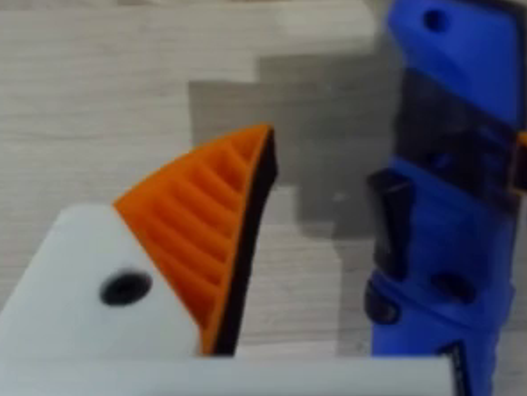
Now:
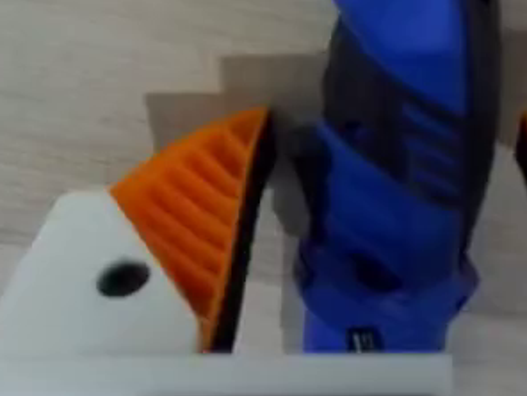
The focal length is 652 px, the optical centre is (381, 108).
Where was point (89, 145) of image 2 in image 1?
hidden
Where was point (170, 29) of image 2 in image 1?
[193, 134]
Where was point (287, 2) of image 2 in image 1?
[276, 89]
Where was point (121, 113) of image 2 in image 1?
hidden
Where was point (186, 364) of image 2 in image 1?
on the gripper
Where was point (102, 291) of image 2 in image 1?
on the gripper
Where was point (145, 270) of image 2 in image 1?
on the gripper
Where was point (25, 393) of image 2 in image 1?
on the gripper
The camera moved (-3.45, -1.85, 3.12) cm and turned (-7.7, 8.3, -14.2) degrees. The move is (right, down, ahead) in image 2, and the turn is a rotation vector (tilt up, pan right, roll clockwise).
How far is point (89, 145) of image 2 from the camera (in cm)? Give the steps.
Same point in image 1: hidden, so can't triangulate
Depth ≈ 20.1 cm
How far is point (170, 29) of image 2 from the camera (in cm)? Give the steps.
Same point in image 1: (193, 134)
Lens distortion: small
Corrected for the turn = (193, 134) rotated by (7.7, -8.3, 14.2) degrees = (95, -16)
Parallax in x = 95 − 170 = -75 px
Pixels from centre = 95 − 381 = -286 px
Depth = (focal length × move right − pixels from centre × move ahead) / parallax = (652 × (-3.45) − (-286) × 3.12) / (-75) = (-2249.4 − (-892.32)) / (-75) = -1357.08 / (-75) = 18.1 cm
